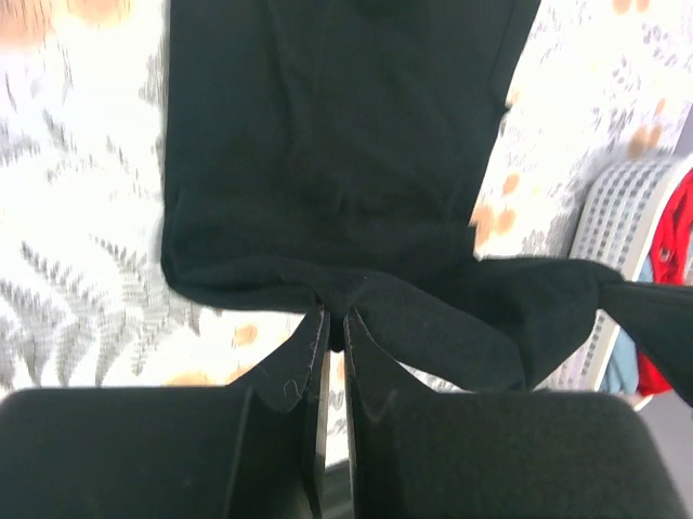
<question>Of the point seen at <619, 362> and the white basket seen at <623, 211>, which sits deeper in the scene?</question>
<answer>the point seen at <619, 362></answer>
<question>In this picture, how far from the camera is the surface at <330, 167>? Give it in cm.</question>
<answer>around 29.1 centimetres</answer>
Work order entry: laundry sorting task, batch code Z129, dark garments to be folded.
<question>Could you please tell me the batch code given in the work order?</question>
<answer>The batch code is Z129.</answer>
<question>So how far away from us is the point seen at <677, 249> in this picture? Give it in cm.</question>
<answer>around 50.5 centimetres</answer>
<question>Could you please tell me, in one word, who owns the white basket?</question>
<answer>Unknown</answer>
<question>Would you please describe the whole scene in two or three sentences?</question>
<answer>A dark piece of cloth lies on a pale fabric surface printed with grey leafy shapes and orange spots, and the gripper's dark jaws are at a fold along its lower edge. To the right, a white perforated basket holds red and light-blue fabric.</answer>
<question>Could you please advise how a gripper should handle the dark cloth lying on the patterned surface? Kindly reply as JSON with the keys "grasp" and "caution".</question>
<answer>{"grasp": "Pinch a loose edge or fold of the cloth gently and lift it slowly", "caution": "Avoid catching the patterned fabric underneath or pulling hard enough to stretch the cloth"}</answer>
